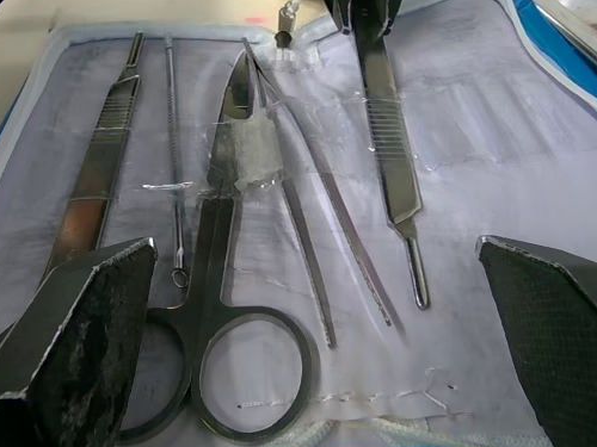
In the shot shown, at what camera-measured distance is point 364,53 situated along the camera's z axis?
147mm

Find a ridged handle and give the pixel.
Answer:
(94, 192)

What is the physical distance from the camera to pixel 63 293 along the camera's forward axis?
0.066m

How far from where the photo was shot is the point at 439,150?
0.413 feet

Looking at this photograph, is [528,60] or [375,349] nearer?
[375,349]

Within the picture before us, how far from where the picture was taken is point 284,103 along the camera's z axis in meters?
0.138

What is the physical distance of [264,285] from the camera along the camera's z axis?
98 mm

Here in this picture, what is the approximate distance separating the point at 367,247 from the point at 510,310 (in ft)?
0.102

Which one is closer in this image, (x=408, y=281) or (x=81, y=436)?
(x=81, y=436)

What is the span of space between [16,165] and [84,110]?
0.027 meters

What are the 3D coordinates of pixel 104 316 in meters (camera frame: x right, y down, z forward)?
(-0.030, 0.014, 0.070)

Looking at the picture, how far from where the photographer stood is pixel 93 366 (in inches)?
2.57

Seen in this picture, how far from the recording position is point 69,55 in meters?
0.155

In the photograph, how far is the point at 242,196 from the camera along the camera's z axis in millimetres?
115

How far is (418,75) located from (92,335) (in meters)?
0.123

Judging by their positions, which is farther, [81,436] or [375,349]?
[375,349]

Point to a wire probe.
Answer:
[174,180]

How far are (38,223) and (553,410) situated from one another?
10.9 centimetres

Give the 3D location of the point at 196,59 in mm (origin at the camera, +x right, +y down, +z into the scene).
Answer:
(-34, -55, 154)
